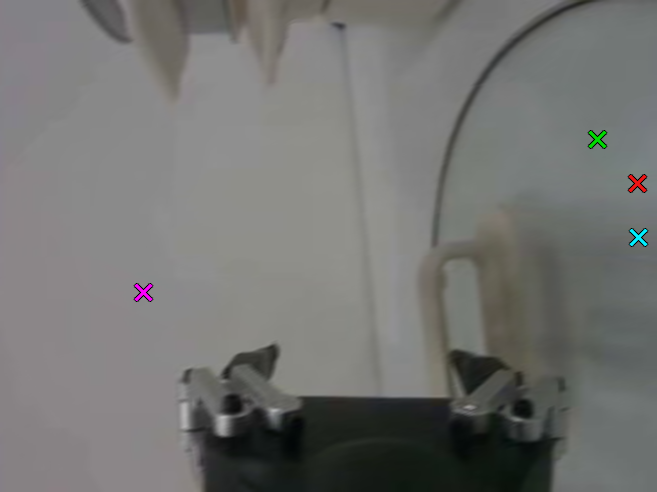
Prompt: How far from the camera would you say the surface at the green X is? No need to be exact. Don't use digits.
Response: one hundred ninety millimetres

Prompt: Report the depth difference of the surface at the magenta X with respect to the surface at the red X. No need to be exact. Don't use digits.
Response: three hundred ninety millimetres

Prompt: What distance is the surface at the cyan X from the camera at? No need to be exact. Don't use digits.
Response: one hundred seventy-six millimetres

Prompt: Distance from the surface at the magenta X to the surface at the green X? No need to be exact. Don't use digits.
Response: five hundred twenty-four millimetres

